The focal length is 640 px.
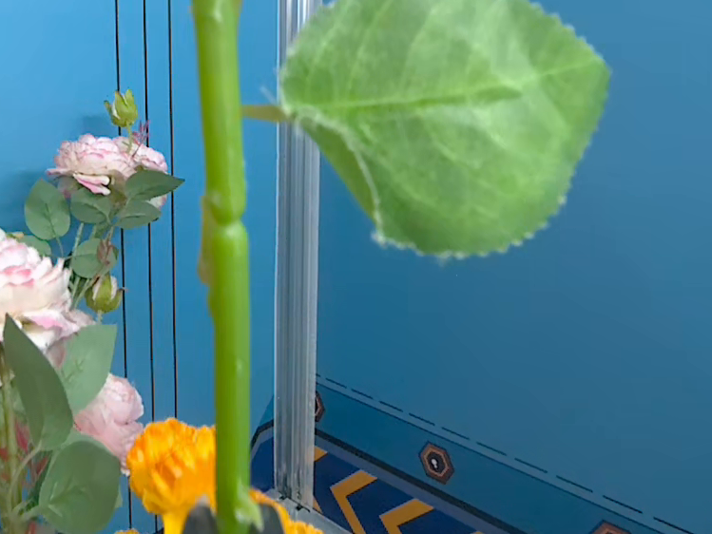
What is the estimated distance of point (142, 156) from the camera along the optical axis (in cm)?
56.9

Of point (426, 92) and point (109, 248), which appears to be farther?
point (109, 248)

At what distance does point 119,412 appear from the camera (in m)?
0.455

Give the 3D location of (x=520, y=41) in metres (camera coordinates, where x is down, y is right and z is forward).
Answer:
(-0.027, 0.020, 0.083)

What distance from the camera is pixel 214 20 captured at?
0.246 feet

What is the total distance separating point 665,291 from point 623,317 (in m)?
0.047

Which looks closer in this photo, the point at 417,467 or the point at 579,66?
the point at 579,66

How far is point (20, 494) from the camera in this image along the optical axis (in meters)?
0.246

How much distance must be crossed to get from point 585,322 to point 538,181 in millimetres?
660

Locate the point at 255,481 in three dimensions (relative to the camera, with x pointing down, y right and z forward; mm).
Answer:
(286, -156, 961)

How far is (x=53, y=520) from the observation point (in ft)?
0.777

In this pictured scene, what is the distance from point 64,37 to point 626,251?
58.7 centimetres

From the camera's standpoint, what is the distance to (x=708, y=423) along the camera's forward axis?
0.669 meters

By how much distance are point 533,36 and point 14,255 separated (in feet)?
0.784

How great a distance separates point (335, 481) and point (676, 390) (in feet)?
1.562

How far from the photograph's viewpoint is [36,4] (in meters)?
0.553

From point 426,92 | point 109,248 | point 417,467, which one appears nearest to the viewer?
point 426,92

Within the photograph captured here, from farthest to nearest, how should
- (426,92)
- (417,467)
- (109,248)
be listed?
(417,467), (109,248), (426,92)

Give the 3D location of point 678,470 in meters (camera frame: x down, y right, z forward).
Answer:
(0.170, 0.289, 0.693)

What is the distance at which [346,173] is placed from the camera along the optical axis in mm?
85

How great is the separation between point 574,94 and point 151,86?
672 millimetres

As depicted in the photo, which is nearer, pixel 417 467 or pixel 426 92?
pixel 426 92

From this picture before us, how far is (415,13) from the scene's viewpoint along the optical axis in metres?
0.080
